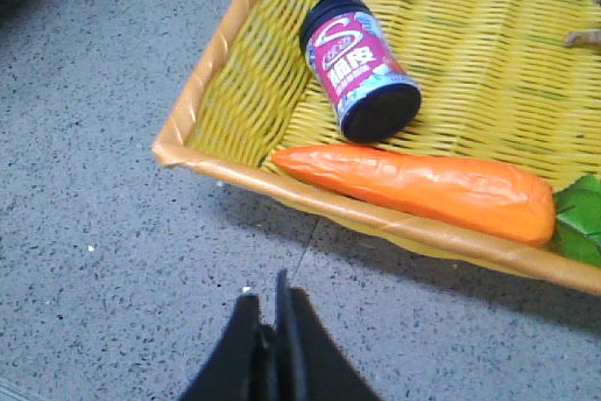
Prompt: How far does the yellow basket lie from the point of view of this shot (inches)? Digits only.
Response: 12.5

Prompt: Ignore everything else; how wide is the dark jar (inches)? Digits only.
Response: 1.7

Prompt: How long would a straight line from the carrot at pixel column 416, row 189 to the yellow basket at pixel column 232, row 25 be (inches)? Digits only.
Response: 5.3

Prompt: Length of the dark jar (longest side) (inches)? Digits only.
Response: 3.4

Prompt: What's the camera's distance to the green leaf (inches)? Digits only.
Response: 10.3

Prompt: What depth does the camera see the carrot at (inches)? Digits only.
Response: 11.2

